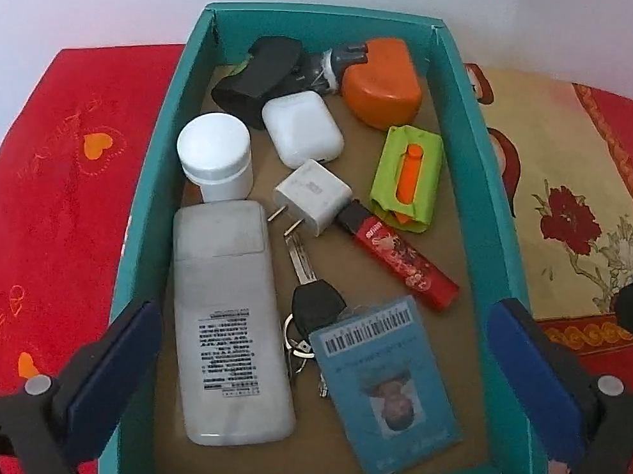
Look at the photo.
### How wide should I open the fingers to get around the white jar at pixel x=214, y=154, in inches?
Best guess: 1.6 in.

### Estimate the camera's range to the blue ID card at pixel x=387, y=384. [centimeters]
About 17.3 cm from the camera.

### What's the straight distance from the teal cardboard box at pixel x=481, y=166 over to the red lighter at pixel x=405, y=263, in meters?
Straight line: 0.069 m.

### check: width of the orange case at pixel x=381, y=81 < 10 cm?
Yes.

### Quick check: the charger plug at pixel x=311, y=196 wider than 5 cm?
No.

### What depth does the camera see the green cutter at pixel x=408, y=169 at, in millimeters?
Somewhere near 241 mm.

